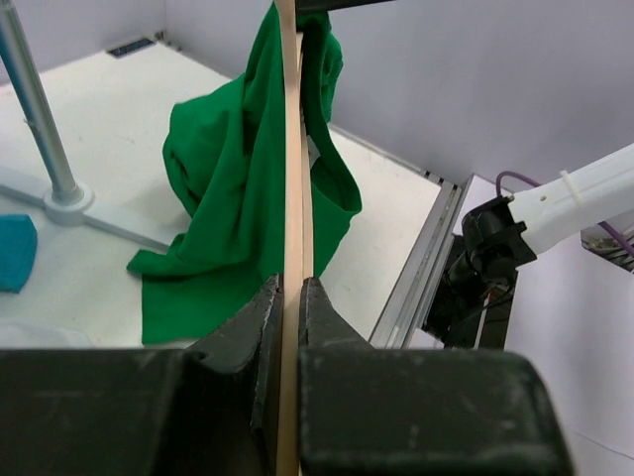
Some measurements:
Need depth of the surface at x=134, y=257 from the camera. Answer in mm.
470
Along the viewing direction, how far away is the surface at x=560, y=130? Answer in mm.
647
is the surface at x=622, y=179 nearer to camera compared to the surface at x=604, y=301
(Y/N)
Y
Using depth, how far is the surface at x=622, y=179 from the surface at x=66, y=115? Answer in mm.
754
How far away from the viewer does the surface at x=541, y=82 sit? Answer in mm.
615
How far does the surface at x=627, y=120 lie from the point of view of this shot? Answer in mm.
597
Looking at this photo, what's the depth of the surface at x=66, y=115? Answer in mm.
618
